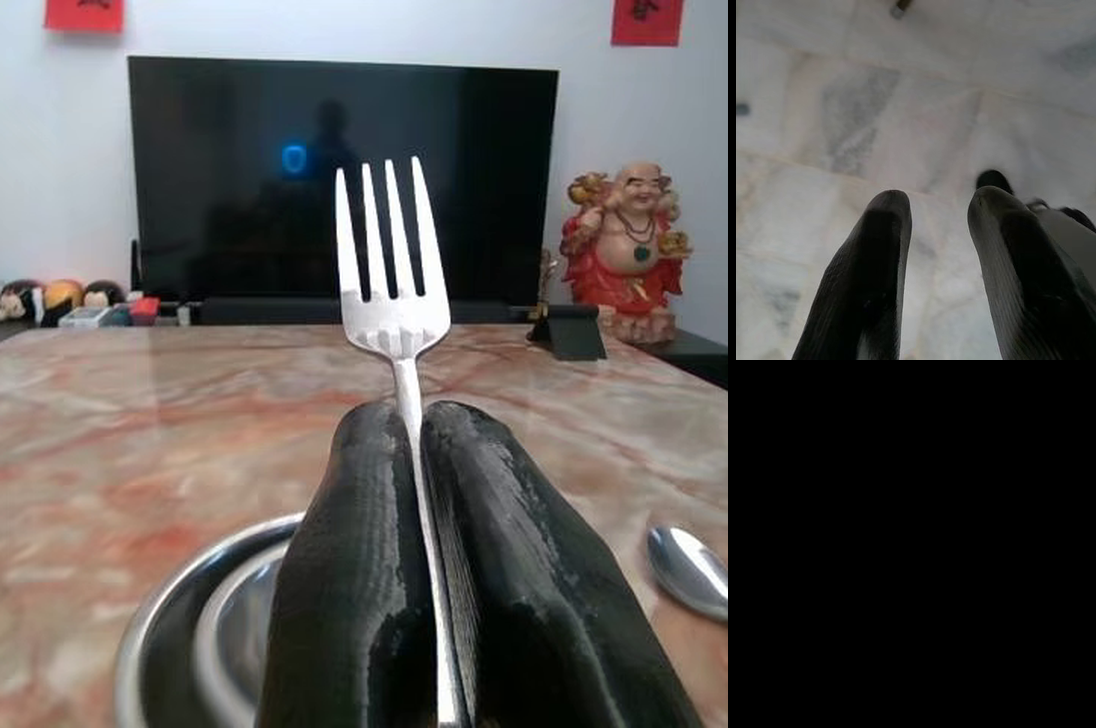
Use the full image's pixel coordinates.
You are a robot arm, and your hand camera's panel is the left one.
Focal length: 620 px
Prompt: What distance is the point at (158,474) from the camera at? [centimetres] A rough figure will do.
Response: 44 centimetres.

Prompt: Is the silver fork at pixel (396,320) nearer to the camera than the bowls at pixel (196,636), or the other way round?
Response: The silver fork.

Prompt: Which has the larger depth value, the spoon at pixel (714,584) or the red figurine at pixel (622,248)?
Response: The red figurine.

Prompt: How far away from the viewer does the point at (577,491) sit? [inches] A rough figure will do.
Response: 17 inches.

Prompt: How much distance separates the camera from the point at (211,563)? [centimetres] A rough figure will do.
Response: 26 centimetres.

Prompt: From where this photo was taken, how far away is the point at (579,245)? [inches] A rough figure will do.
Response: 60 inches.

